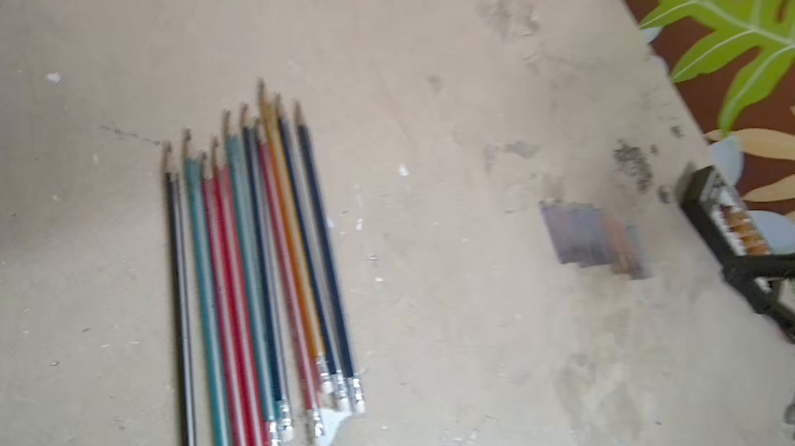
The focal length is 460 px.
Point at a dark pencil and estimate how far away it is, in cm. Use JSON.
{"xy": [305, 135], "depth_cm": 30.1}
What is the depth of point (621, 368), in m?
0.378
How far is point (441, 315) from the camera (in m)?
0.313
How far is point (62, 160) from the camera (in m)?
0.237
